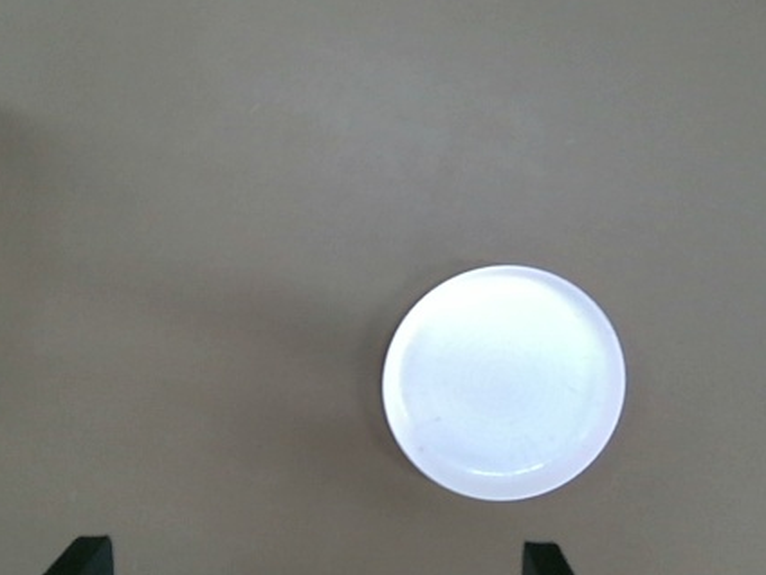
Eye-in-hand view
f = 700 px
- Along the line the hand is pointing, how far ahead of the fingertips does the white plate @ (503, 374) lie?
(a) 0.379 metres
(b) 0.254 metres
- a
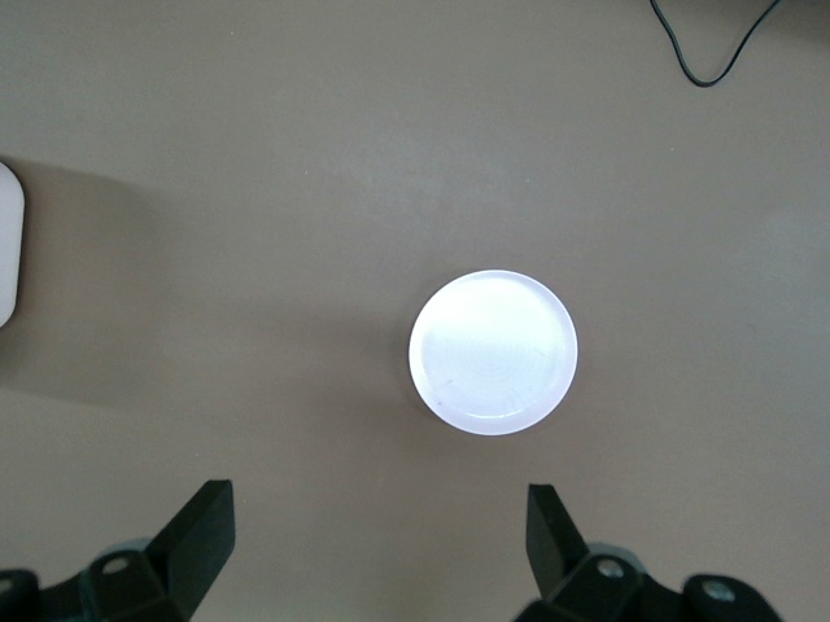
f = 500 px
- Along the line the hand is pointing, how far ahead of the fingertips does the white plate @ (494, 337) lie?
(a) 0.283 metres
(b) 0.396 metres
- b
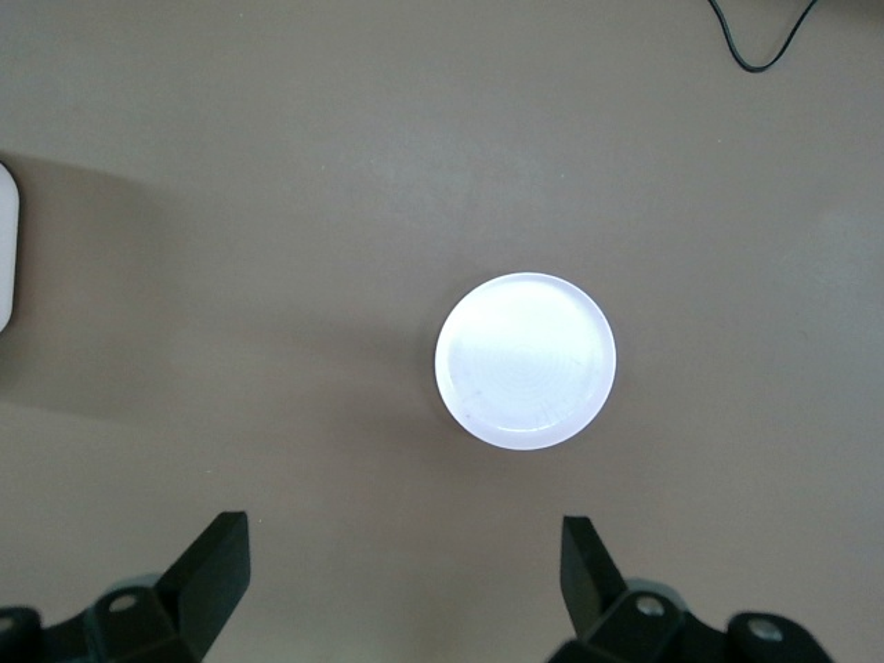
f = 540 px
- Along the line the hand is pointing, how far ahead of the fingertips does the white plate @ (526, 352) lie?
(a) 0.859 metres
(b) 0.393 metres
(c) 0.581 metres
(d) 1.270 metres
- b
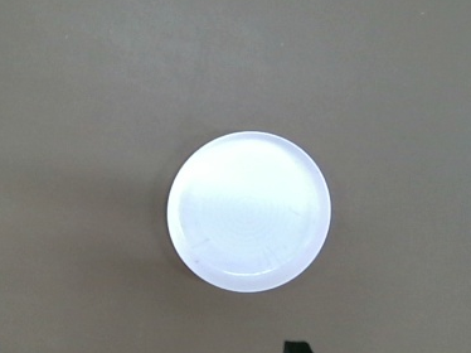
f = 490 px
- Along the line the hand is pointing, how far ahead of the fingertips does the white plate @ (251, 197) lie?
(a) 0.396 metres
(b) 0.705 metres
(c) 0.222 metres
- a
